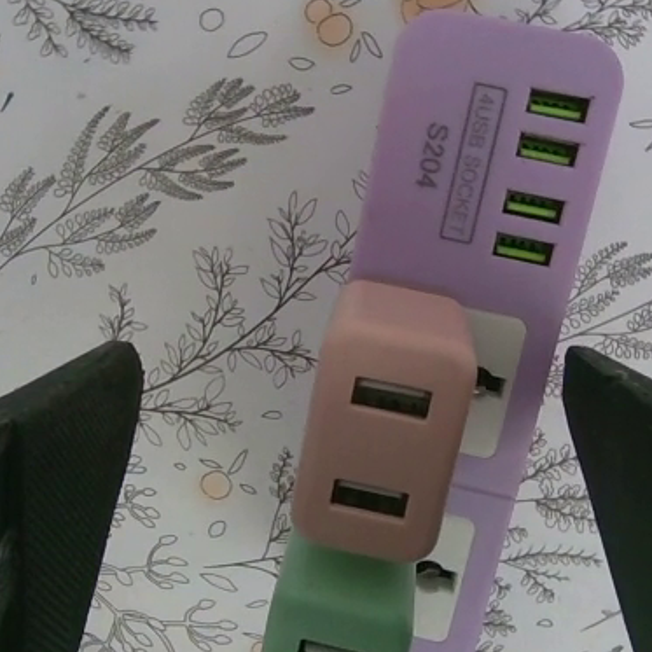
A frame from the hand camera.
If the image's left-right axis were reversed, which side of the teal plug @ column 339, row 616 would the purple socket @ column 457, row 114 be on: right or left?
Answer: left
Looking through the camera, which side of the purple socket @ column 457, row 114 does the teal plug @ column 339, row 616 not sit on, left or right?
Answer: right
